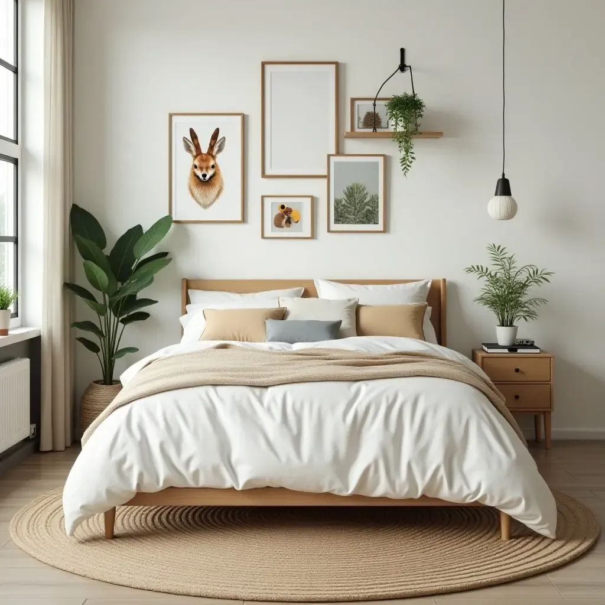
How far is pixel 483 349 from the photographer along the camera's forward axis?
16.1 feet

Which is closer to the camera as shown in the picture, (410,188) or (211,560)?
(211,560)

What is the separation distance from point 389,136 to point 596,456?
2532 millimetres

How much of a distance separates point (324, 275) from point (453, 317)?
97cm

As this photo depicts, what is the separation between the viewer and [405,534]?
310cm

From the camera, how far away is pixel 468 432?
9.63 feet

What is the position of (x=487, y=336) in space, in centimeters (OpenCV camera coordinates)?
(132, 24, 510)

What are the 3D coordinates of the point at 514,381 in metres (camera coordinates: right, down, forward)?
(1.40, 0.52, 4.68)

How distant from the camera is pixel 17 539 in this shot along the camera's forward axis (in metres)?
3.05

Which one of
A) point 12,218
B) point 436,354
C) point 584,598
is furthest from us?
point 12,218

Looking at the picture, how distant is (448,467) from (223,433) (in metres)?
0.93

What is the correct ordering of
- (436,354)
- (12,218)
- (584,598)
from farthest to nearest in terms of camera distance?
(12,218) → (436,354) → (584,598)

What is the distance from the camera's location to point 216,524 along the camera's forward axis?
321 centimetres

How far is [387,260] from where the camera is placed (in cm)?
509

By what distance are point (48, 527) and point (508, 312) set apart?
3176mm

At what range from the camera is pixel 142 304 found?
191 inches

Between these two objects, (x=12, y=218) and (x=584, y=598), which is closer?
(x=584, y=598)

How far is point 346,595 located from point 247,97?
3.58 metres

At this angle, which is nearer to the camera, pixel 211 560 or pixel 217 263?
pixel 211 560

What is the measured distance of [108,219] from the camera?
507cm

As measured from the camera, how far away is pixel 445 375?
312cm

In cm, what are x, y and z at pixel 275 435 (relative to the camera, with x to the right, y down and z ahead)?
(-11, 55, 292)

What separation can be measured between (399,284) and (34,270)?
2459 mm
